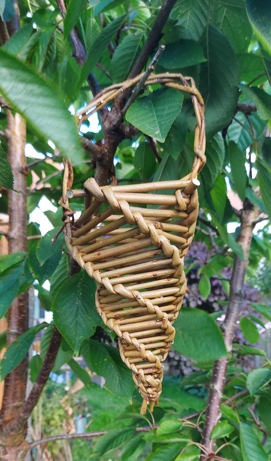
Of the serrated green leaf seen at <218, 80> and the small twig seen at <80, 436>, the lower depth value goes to the serrated green leaf.
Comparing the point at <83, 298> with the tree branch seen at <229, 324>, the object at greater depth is the tree branch seen at <229, 324>.
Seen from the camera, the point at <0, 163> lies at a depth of 0.363 m.
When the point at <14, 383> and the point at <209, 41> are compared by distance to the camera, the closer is the point at <209, 41>.
